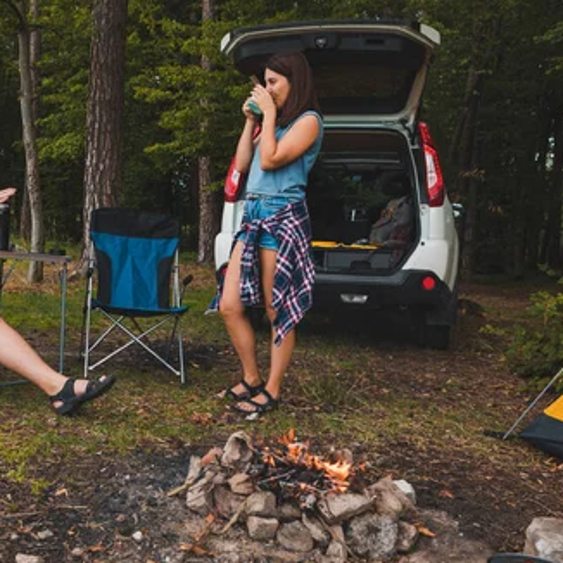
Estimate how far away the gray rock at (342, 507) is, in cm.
217.2
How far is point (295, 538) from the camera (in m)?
2.150
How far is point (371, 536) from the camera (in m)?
2.145
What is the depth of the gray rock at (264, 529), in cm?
216.0
